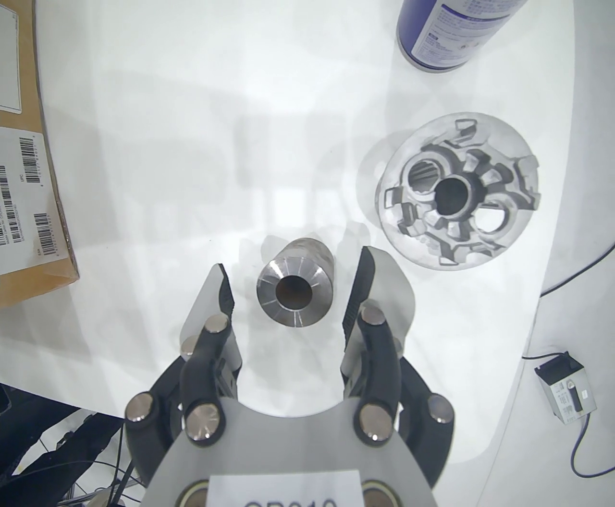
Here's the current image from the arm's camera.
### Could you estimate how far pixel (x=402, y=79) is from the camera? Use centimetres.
12.3

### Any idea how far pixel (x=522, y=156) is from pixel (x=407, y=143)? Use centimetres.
3.9

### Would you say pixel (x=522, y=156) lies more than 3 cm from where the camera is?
Yep

